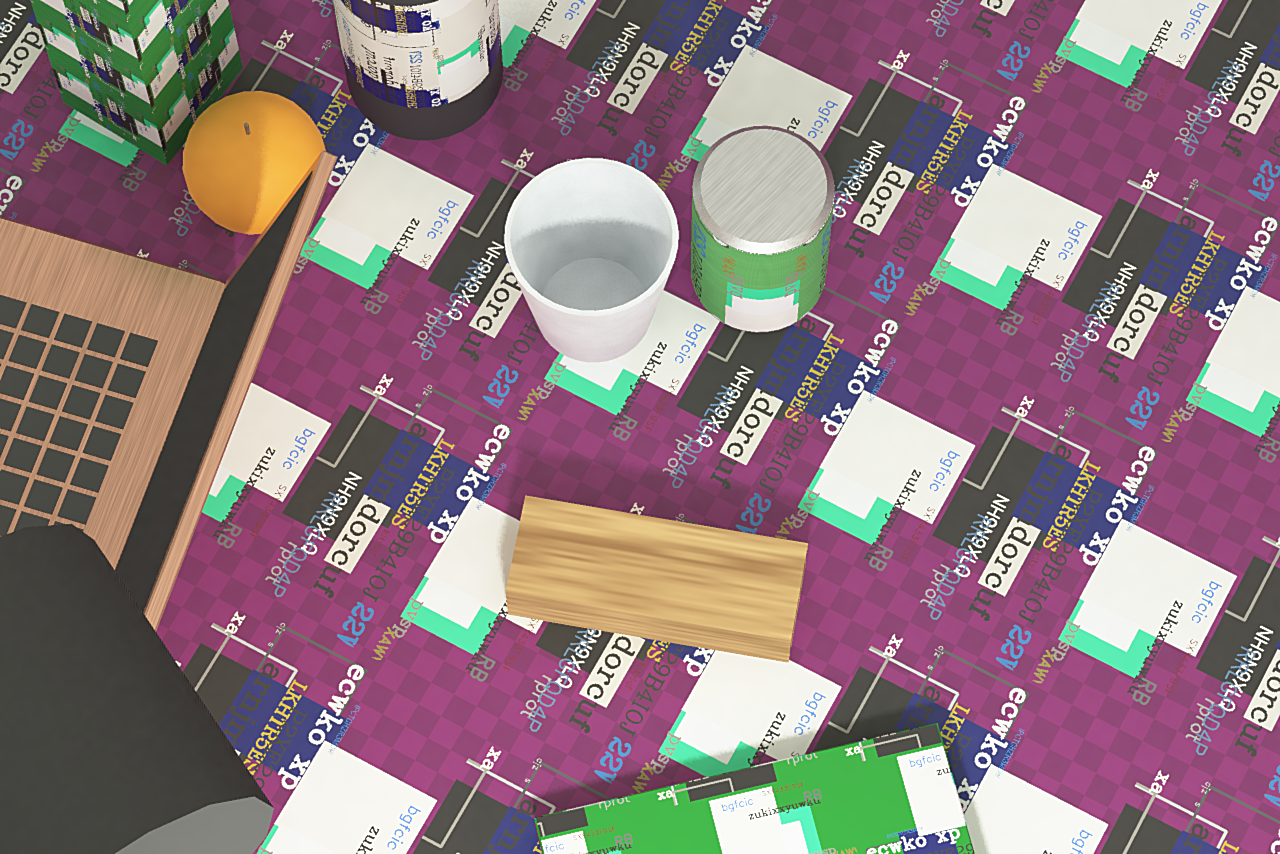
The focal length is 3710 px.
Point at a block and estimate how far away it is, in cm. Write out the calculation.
Pixel: (656, 578)
Edges: (513, 554), (798, 603)
Size in pixels = sqrt((798 - 513)^2 + (603 - 554)^2) = 289 px
True size: about 15.0 cm
Depth = focal length * true size / size in pixels = 3710 * 15.0 / 289 = 192.6 cm
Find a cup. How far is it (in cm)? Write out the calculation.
Pixel: (592, 255)
Edges: (550, 344), (619, 162)
Size in pixels = sqrt((619 - 550)^2 + (344 - 162)^2) = 195 px
True size: about 10.7 cm
Depth = focal length * true size / size in pixels = 3710 * 10.7 / 195 = 203.6 cm
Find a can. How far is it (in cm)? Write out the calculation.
Pixel: (761, 228)
Edges: (692, 227), (830, 230)
Size in pixels = sqrt((830 - 692)^2 + (230 - 227)^2) = 138 px
True size: about 7.2 cm
Depth = focal length * true size / size in pixels = 3710 * 7.2 / 138 = 193.6 cm
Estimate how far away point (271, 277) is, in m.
1.803
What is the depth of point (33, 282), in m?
2.016
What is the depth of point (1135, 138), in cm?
206.0
